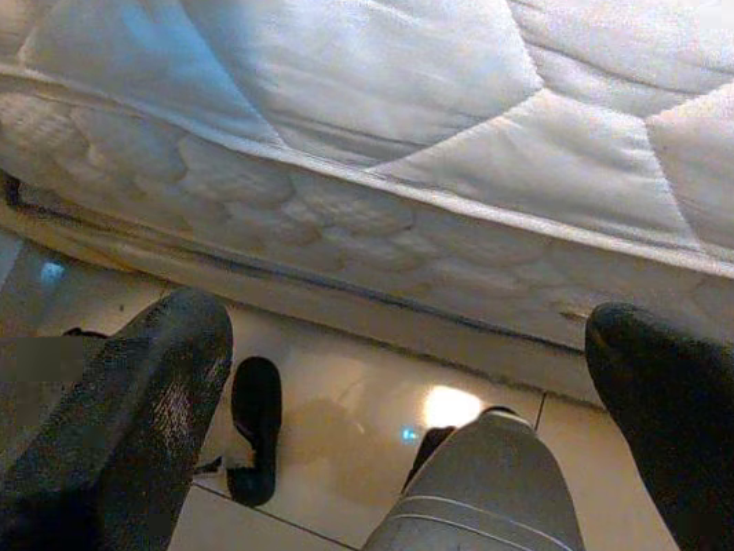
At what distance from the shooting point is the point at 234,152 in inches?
10.71

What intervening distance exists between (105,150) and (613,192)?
0.922 ft

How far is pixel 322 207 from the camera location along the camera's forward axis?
0.982 feet

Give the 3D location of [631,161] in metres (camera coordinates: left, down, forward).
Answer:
(-0.093, -0.040, 0.192)

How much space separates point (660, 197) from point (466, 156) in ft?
0.24

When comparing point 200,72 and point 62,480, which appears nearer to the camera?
point 62,480

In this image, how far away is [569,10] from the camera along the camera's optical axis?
0.17 metres

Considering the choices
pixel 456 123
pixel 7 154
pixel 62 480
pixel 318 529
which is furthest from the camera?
pixel 318 529

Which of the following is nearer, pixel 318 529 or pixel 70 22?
pixel 70 22

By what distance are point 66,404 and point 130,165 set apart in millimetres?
306

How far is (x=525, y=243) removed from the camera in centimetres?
25.6

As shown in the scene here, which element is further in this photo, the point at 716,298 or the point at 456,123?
the point at 716,298

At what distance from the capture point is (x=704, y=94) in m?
0.17

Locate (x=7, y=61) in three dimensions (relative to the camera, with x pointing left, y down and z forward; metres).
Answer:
(0.180, -0.108, 0.275)

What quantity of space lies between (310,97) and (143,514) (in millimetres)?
185

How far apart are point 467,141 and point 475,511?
134 mm

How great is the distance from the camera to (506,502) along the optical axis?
0.20 metres

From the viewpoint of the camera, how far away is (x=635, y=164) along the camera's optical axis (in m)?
0.19

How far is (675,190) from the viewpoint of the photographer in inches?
7.65

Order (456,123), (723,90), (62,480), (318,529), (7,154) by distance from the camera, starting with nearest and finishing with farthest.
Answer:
1. (62,480)
2. (723,90)
3. (456,123)
4. (7,154)
5. (318,529)

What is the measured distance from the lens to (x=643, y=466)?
0.292 feet

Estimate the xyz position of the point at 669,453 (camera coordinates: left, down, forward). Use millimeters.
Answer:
(-44, 26, 80)

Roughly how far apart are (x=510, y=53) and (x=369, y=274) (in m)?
0.25
